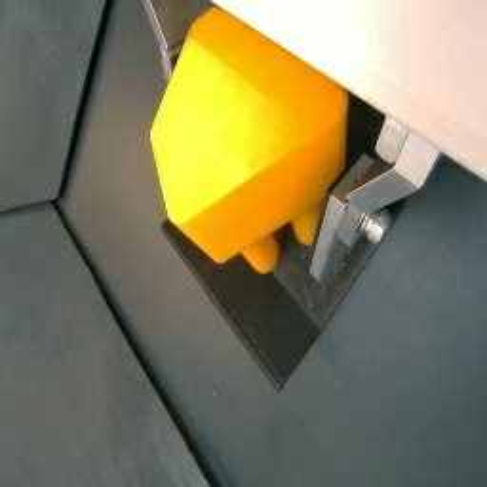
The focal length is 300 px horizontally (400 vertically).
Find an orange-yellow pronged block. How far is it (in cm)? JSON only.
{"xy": [248, 137], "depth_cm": 9.5}
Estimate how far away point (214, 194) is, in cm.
9.4
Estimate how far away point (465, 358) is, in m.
0.16
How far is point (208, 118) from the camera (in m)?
0.10
